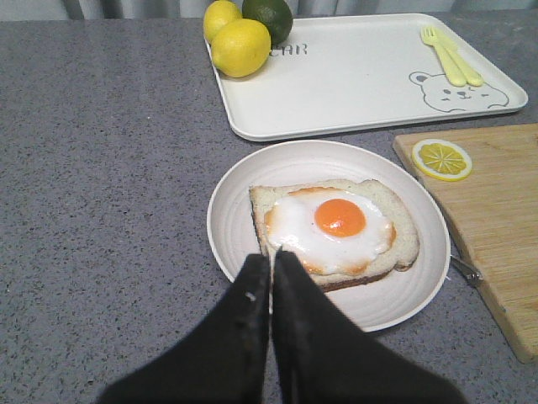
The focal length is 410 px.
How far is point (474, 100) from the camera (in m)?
0.523
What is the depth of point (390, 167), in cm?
39.0
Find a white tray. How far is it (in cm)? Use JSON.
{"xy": [345, 73], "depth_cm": 55.3}
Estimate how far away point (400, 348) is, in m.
0.294
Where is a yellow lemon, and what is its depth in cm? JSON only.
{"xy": [241, 45], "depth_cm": 49.1}
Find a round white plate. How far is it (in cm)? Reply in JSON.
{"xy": [378, 305], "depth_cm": 31.2}
